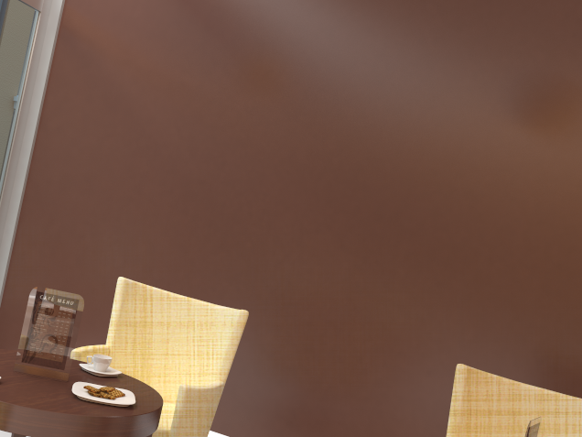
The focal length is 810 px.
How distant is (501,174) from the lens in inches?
179

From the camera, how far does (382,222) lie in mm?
4764

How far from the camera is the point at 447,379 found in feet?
14.9

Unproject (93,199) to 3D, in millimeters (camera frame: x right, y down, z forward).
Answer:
(-1315, -129, 5343)

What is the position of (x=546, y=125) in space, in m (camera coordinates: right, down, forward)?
(1.37, -0.49, 4.47)

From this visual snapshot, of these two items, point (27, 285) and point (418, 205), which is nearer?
point (418, 205)

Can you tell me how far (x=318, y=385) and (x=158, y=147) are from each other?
1830 mm

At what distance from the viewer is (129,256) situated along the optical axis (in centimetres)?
524

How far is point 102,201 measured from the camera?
17.5 ft

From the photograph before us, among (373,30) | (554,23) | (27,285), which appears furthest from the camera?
(27,285)

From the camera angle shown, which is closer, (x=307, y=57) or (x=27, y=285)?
(x=307, y=57)

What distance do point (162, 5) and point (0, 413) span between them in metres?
3.40

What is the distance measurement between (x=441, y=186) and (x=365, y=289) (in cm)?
73

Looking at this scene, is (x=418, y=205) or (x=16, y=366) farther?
(x=418, y=205)

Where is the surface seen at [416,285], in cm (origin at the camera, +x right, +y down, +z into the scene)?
(71, 38, 466)

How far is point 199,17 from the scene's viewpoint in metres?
5.23

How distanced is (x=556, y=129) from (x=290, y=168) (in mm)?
1524

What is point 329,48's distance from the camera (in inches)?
195

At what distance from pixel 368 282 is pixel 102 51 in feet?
7.75

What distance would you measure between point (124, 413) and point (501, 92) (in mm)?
2853

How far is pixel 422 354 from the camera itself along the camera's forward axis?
461 cm

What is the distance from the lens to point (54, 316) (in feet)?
9.96

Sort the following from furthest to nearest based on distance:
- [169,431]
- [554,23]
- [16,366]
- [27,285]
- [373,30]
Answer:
1. [27,285]
2. [373,30]
3. [554,23]
4. [169,431]
5. [16,366]
